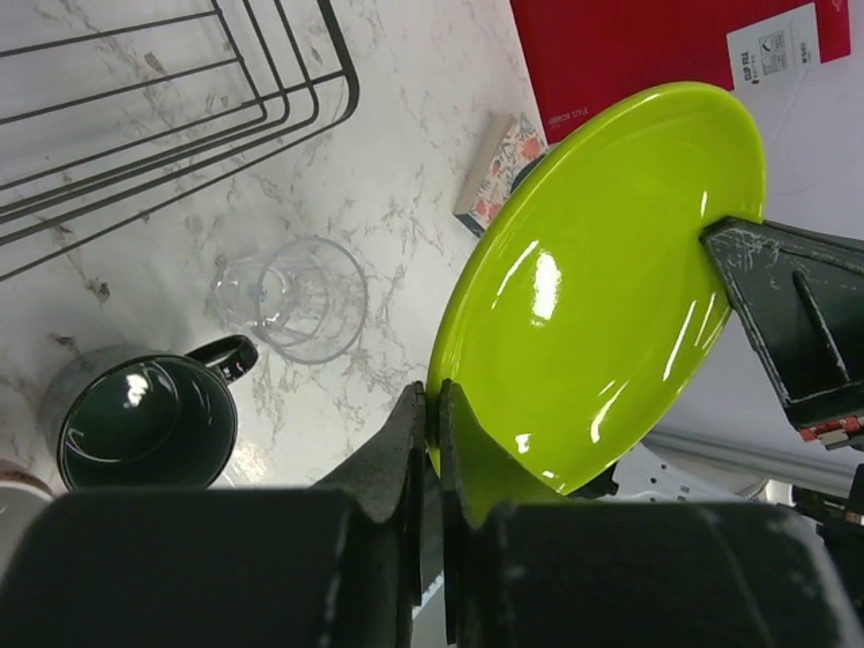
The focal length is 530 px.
Judging by the picture, is the gripper right of the lime-green plate at column 586, row 313 or left of it?
A) left B) right
A) left

Which sideways direction, as seen in the image, moves the gripper toward the cup?
A) left B) right
A) left

Toward the lime-green plate at column 586, row 313, does the cup need to move up or down in the image?
A) up B) down
A) up

